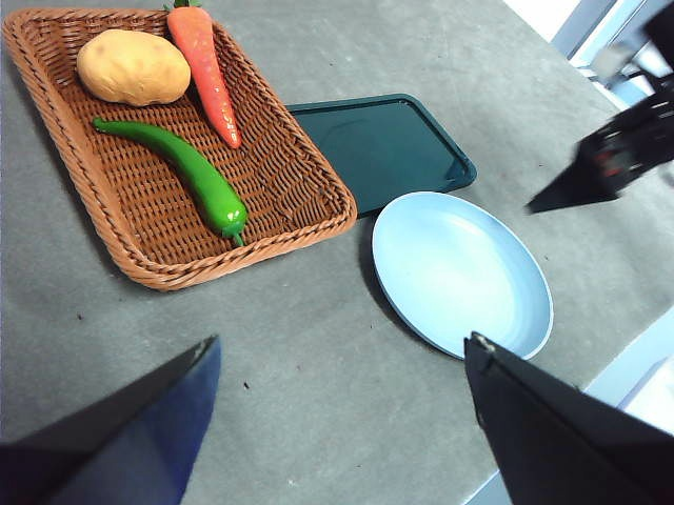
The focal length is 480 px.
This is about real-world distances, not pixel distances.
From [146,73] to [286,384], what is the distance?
0.286 metres

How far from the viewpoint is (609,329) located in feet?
1.754

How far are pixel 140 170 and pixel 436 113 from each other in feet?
1.362

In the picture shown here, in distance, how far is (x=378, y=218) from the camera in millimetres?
463

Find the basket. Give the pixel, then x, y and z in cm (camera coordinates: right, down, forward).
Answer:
[305,216], at (-3.5, -3.3, 42.7)

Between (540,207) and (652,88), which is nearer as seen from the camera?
(652,88)

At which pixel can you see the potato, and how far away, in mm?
(131, 64), 403 mm

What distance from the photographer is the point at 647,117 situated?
1.223 ft

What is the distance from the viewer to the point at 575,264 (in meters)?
0.582

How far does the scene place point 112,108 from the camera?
43.3 cm

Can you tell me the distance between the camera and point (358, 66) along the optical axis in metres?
0.659

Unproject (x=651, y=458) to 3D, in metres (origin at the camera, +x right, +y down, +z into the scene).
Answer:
(0.042, 0.028, 0.066)

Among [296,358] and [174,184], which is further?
[174,184]

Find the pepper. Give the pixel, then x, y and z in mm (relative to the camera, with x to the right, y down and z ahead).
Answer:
[180, 169], at (-136, -69, 398)

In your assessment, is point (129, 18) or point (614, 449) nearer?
point (614, 449)

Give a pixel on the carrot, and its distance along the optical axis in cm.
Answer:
(205, 62), 44.5 cm

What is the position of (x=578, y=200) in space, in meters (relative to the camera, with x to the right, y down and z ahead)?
(0.211, -0.048, 0.434)

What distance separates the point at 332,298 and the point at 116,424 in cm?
33.6

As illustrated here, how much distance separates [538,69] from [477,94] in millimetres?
232

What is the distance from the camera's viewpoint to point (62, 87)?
1.395 feet

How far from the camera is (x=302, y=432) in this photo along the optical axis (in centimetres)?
34.1
